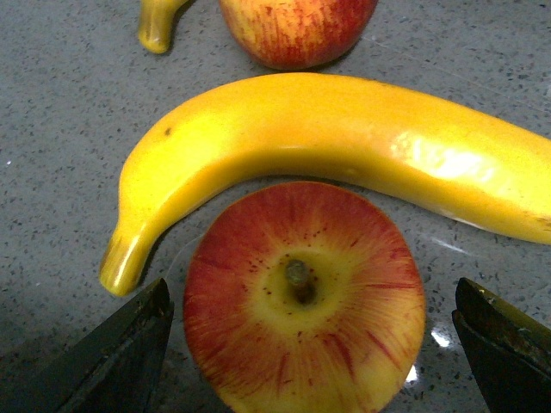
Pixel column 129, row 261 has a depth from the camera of 14 centimeters.
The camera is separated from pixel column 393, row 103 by 12 centimeters.
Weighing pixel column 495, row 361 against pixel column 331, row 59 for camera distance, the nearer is pixel column 495, row 361.
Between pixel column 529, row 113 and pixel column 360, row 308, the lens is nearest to pixel column 360, row 308.
